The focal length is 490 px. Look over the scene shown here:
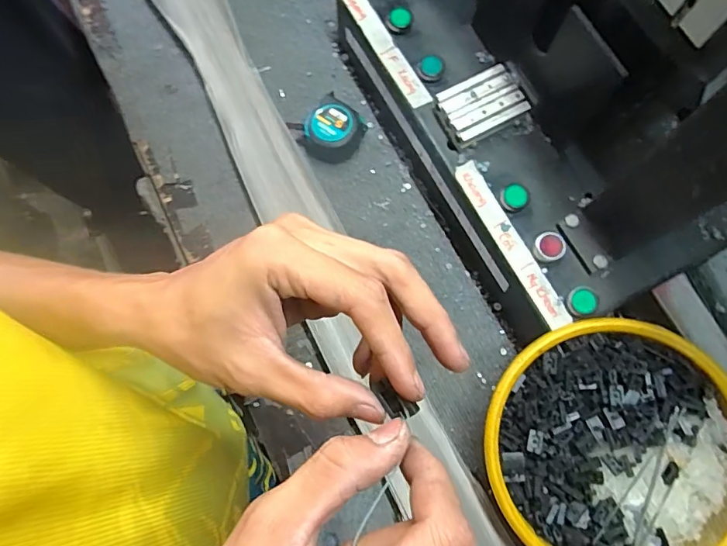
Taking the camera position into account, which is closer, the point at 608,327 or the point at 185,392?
the point at 185,392

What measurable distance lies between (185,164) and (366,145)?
0.729ft

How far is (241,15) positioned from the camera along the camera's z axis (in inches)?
25.94

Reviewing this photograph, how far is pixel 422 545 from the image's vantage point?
5.91 inches

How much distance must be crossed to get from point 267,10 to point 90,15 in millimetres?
235

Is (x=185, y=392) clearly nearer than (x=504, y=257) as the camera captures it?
Yes

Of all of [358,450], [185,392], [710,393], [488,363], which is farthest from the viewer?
[488,363]

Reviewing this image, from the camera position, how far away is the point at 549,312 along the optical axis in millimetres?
474

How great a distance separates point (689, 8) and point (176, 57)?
561 mm

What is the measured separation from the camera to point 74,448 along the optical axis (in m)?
0.246

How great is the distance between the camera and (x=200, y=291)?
0.214 meters

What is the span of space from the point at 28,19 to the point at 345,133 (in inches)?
20.87

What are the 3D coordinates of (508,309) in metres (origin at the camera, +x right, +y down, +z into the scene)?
(0.163, 0.042, 0.553)

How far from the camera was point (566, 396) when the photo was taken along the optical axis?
0.462 metres

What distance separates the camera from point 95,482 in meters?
0.254

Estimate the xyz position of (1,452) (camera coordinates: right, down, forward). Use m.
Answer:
(-0.160, 0.079, 0.217)

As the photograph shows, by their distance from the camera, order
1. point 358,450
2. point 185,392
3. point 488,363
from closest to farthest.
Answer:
point 358,450, point 185,392, point 488,363

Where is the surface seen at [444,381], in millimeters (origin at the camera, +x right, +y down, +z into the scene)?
(89, 119, 538)

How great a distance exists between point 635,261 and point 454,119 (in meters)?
0.229

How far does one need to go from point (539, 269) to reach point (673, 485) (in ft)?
0.749

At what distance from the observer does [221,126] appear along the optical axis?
0.595 meters

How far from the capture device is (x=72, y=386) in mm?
261
